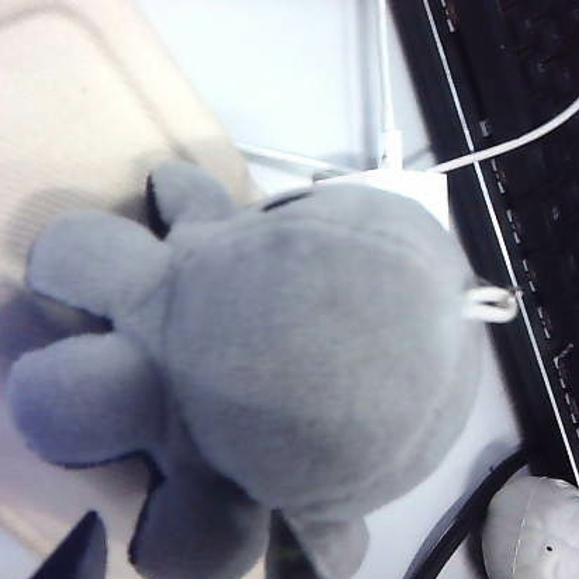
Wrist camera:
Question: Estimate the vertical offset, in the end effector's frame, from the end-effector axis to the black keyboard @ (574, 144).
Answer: 0.021 m down

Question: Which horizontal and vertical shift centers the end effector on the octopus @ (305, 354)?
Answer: 0.017 m right, 0.024 m up

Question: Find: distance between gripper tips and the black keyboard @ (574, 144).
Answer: 0.264 m

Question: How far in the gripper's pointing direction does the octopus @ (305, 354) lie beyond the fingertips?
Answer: 0.009 m

